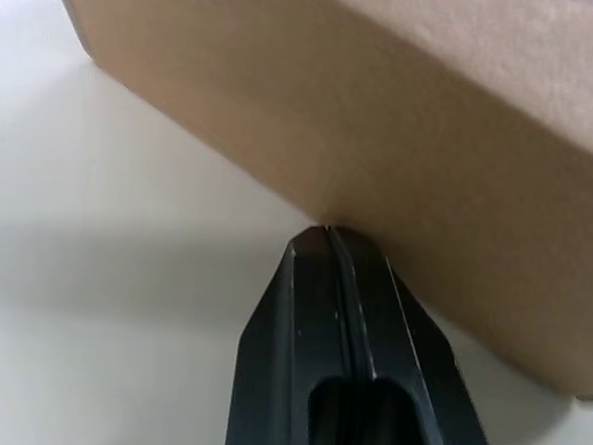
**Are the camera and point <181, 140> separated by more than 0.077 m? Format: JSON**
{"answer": true}

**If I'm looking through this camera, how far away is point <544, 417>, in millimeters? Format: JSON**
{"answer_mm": 90}

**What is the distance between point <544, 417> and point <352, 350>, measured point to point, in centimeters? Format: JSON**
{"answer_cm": 5}

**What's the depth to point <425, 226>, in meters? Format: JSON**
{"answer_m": 0.07}

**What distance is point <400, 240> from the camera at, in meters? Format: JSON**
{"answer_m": 0.08}

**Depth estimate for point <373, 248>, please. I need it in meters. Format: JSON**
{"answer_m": 0.08}

